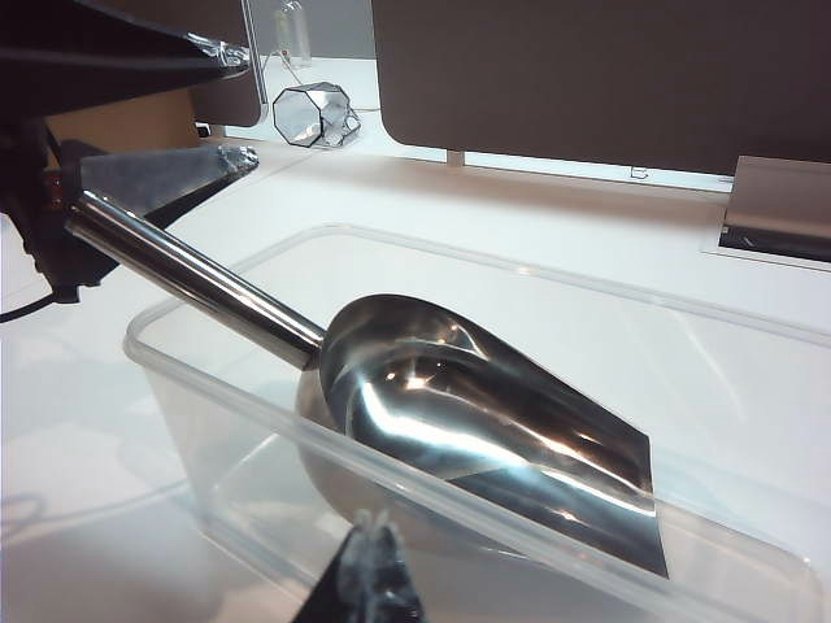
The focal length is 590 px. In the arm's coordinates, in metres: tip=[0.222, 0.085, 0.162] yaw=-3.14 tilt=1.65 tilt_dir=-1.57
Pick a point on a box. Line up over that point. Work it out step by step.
Box: at (147, 345)
Spot straight below the gripper: below the picture
Offset right in the picture ≈ -0.104 m
Offset up in the picture ≈ 0.127 m
Picture right, in the arm's axes = (cos(yaw), sin(yaw)) = (cos(-3.14), sin(-3.14)) = (-1.000, -0.002)
Picture up, in the arm's axes = (-sin(yaw), cos(yaw)) = (0.002, -1.000)
Move = offset right · picture right + offset up · picture up = -0.104 · (-1.000, -0.002) + 0.127 · (0.002, -1.000) = (0.104, -0.127) m
Goal = tip + move = (0.222, 0.085) + (0.104, -0.127) = (0.326, -0.042) m
Distance to move = √(0.104² + (-0.127)²) = 0.164 m
Lined up before the move (within 0.02 m)? 0.164 ≥ 0.02, so no
